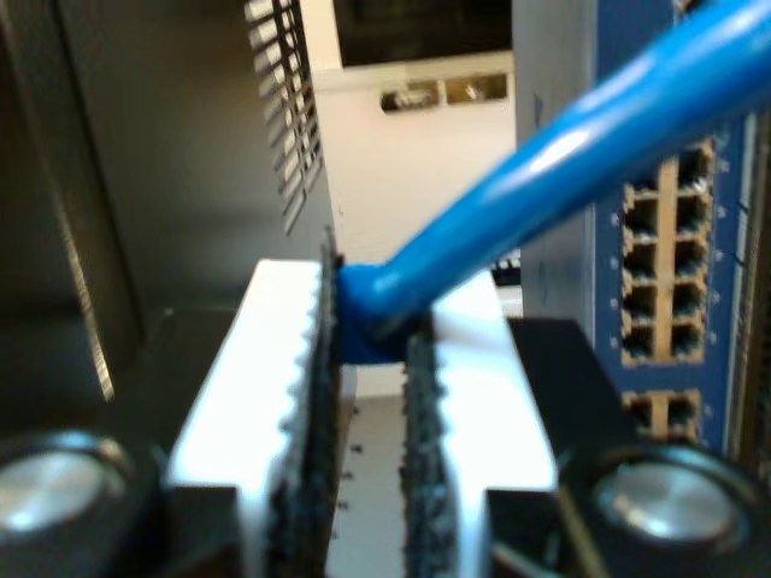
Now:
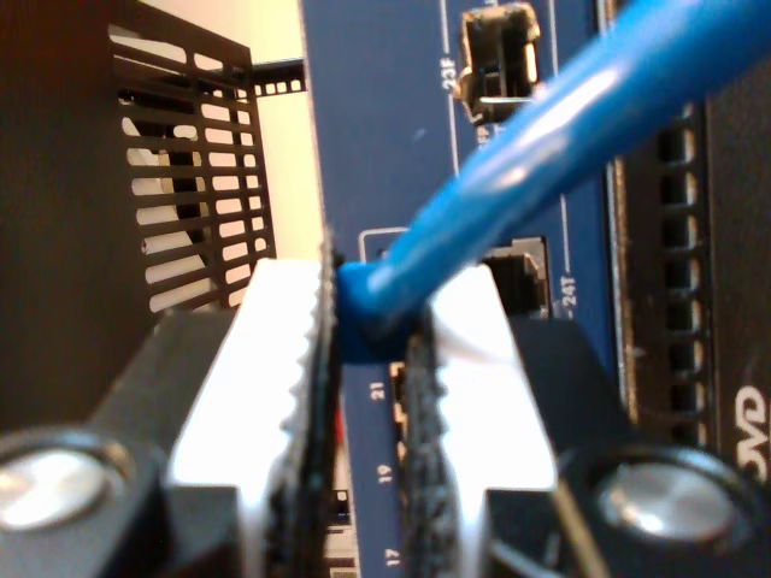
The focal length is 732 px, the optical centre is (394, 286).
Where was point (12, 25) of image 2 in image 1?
out of view
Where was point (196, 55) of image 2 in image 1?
out of view
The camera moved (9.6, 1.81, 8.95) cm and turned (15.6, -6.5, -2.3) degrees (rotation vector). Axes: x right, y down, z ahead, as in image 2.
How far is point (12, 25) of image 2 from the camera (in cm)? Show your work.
In image 1: out of view, so can't triangulate
Depth by eye: about 28.3 cm
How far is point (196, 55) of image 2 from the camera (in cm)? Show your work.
In image 1: out of view, so can't triangulate
Depth by eye: about 44.8 cm
